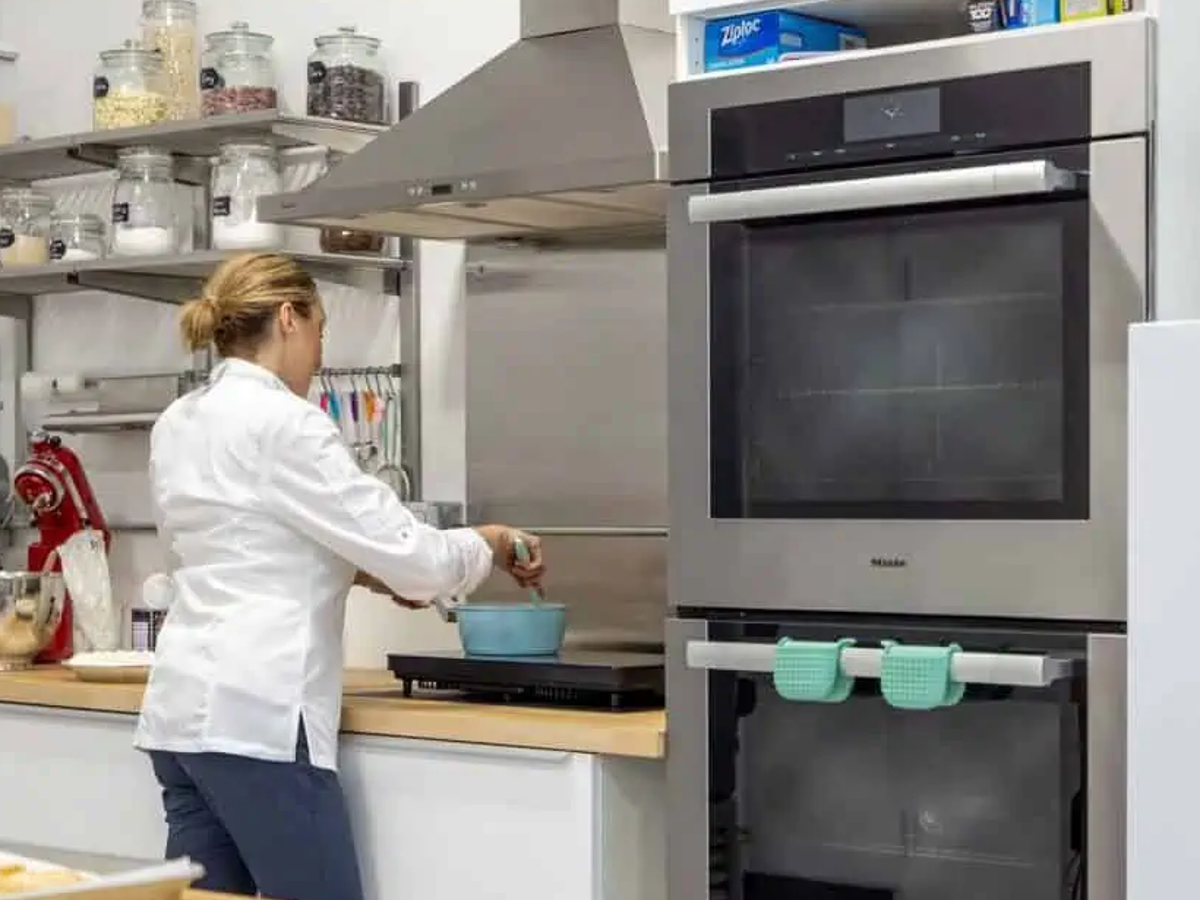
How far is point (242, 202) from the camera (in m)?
4.516
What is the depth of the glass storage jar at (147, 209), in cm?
466.4
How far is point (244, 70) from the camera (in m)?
4.484
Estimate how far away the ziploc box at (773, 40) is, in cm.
335.0
